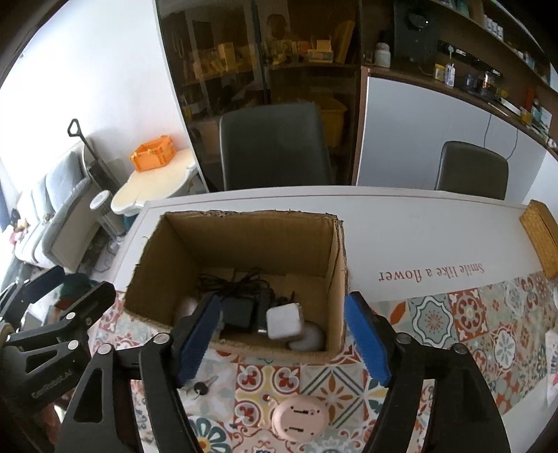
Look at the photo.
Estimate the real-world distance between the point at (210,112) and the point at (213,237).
~929 mm
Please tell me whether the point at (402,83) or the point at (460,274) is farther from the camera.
the point at (402,83)
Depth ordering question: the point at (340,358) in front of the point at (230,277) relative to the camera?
yes
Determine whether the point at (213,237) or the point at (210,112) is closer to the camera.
the point at (213,237)
